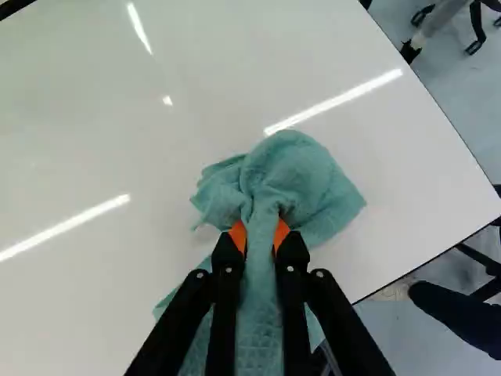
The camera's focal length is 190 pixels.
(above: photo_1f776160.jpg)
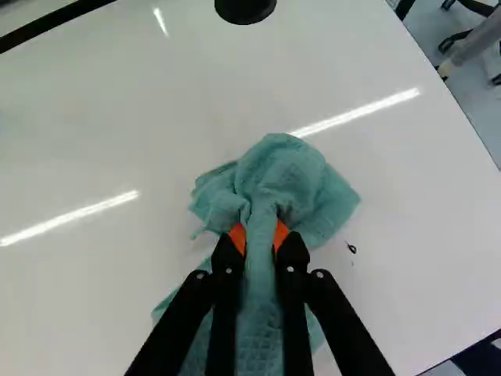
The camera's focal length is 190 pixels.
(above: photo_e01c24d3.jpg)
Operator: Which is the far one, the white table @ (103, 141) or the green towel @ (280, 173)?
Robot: white table
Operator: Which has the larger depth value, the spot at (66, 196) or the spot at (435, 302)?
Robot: spot at (66, 196)
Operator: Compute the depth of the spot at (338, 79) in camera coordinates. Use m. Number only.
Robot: 0.239
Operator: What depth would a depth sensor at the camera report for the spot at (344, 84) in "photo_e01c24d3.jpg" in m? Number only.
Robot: 0.237
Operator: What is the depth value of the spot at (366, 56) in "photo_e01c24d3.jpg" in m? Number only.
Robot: 0.244
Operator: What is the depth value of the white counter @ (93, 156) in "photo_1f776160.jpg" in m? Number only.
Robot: 0.225
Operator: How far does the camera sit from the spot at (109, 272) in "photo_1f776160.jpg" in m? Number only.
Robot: 0.202
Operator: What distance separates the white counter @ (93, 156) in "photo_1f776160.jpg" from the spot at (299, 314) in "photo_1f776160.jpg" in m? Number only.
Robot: 0.278
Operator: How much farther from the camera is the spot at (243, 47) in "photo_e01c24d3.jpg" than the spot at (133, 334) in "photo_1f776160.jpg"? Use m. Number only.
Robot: 0.061
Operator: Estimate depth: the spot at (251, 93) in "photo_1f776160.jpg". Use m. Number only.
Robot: 0.235
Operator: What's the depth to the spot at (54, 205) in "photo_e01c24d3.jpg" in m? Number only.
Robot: 0.217
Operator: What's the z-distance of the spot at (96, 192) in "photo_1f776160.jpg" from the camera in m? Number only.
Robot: 0.217
